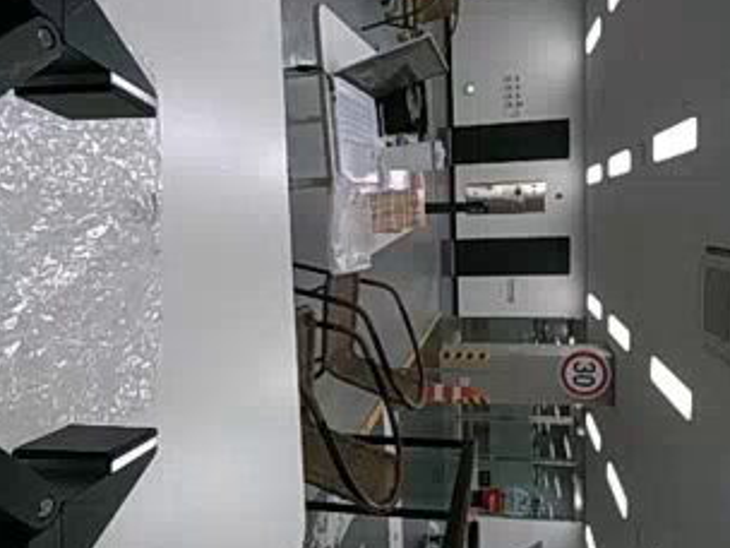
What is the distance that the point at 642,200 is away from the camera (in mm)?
5870

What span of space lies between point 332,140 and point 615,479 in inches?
314.37

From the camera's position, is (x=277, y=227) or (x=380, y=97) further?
(x=380, y=97)

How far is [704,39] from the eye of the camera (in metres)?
4.041

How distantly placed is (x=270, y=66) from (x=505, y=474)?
36.774 ft

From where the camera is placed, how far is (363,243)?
1.331 meters

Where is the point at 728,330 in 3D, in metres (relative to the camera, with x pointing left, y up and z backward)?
(-2.657, -0.412, -3.650)

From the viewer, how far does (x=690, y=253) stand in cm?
443.9

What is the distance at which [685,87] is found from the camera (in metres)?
4.488

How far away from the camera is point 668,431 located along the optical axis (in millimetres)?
5067

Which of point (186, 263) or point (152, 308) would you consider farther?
point (186, 263)

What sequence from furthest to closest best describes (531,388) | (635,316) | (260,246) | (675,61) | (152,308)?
(531,388), (635,316), (675,61), (260,246), (152,308)

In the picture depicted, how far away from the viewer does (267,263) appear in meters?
0.610

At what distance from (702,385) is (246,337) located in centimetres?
476.5

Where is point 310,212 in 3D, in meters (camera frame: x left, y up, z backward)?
(0.294, 0.340, -2.900)

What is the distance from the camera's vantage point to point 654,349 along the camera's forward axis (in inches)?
215.74

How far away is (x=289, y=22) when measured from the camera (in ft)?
9.310

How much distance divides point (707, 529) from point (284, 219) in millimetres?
5058

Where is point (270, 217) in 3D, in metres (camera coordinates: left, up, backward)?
(0.111, 0.067, -0.622)

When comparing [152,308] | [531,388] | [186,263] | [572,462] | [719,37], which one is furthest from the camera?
[572,462]

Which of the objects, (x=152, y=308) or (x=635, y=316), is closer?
(x=152, y=308)

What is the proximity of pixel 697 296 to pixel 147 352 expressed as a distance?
16.120 feet

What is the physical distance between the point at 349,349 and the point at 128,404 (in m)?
1.797
